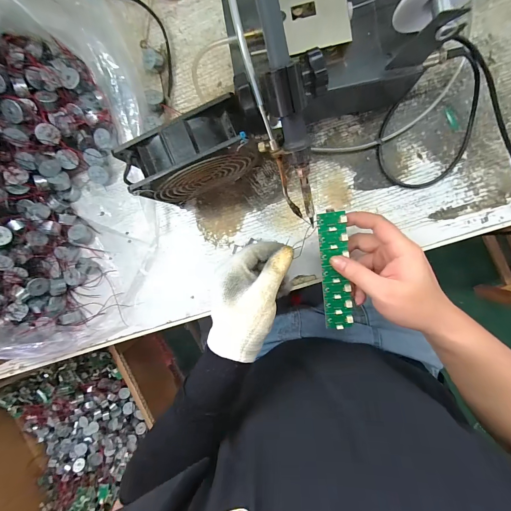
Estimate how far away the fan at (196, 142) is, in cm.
29.3
